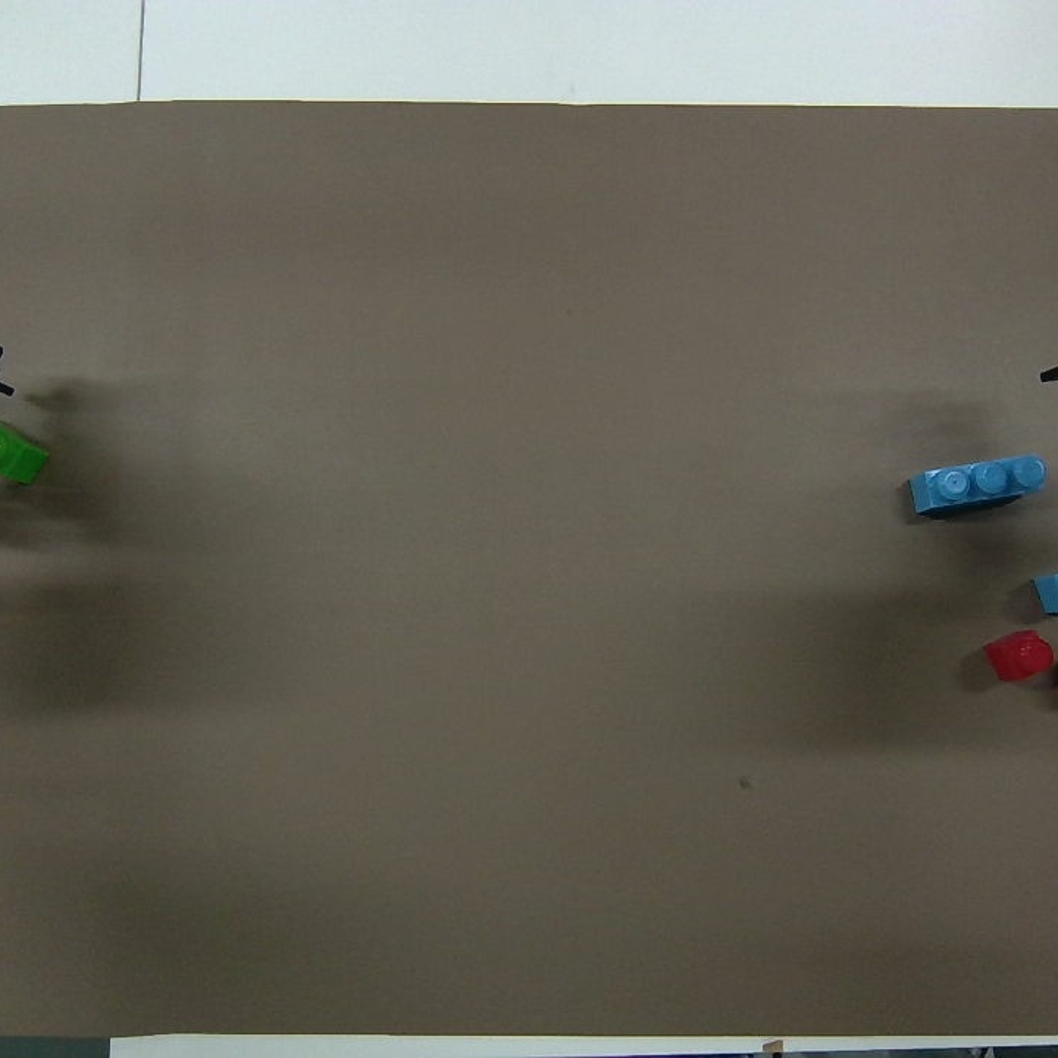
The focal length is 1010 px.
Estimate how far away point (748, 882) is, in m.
0.82
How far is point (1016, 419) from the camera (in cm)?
87.2
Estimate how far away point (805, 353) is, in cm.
87.7
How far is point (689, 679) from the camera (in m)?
0.84
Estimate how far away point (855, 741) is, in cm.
84.1
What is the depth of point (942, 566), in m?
0.85
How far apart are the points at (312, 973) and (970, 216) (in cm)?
85.3
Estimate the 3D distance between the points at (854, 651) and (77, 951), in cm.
68.0
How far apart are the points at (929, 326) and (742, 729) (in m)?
0.39
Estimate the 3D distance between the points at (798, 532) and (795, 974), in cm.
36.0
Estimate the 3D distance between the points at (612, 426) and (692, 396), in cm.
7.5
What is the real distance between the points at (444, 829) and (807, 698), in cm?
32.1
